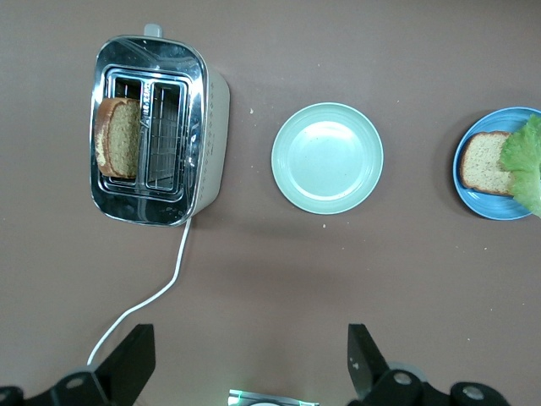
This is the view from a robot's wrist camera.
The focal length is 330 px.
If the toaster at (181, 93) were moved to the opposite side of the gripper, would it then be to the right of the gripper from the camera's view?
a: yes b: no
a
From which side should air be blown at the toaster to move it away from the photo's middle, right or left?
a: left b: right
b
